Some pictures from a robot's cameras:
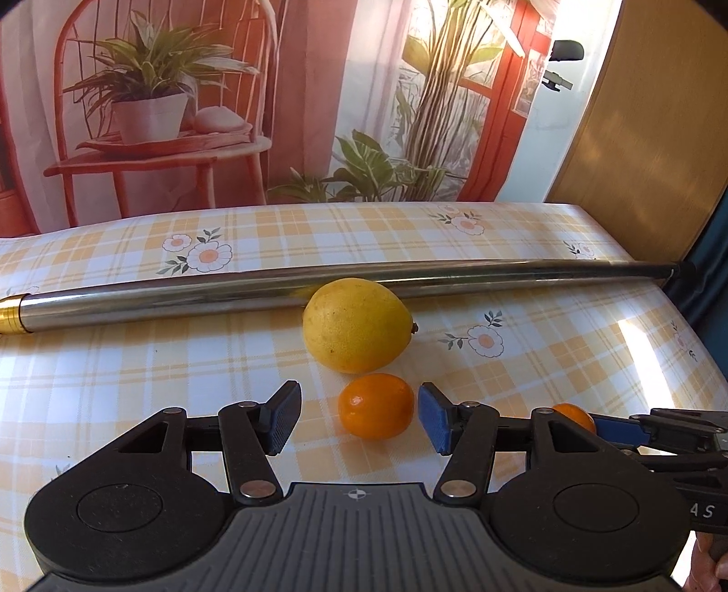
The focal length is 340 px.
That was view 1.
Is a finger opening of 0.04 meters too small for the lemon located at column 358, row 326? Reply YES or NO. YES
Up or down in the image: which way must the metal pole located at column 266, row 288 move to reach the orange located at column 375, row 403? Down
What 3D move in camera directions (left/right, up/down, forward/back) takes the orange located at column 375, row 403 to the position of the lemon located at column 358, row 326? Left 0.009 meters, up 0.038 meters, forward 0.011 meters
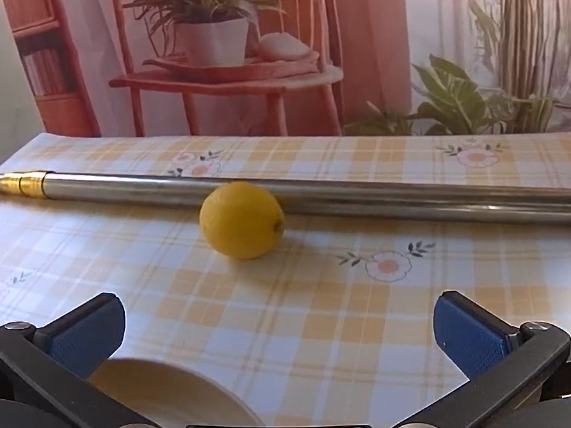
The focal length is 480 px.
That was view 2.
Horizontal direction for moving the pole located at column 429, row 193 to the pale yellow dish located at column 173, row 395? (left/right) Left
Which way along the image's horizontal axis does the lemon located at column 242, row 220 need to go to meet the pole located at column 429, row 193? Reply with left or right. Right
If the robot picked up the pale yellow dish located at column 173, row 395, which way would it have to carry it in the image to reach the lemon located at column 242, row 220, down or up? Up
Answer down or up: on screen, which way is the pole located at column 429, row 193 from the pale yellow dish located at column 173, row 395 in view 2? Up
